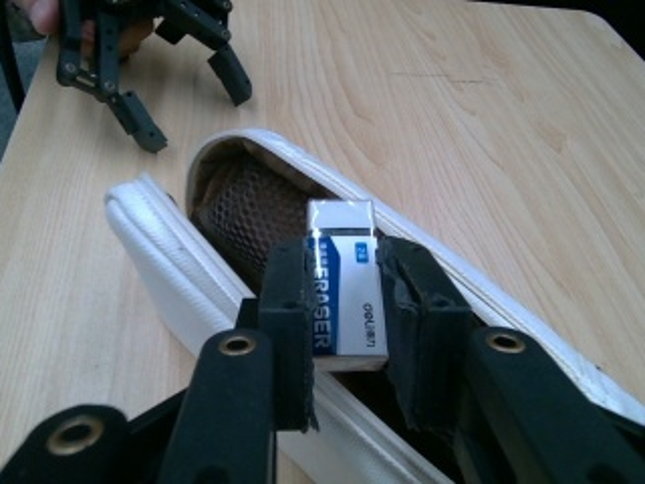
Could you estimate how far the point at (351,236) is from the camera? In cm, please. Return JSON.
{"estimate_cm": 10.4}
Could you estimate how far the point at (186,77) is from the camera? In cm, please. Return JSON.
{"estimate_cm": 35.1}
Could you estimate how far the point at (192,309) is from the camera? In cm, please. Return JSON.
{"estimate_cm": 14.0}
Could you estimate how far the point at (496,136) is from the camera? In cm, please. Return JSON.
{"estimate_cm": 37.0}
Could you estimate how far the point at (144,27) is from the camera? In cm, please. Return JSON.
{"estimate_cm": 29.6}
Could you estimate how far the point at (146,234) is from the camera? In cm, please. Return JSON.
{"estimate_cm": 14.0}
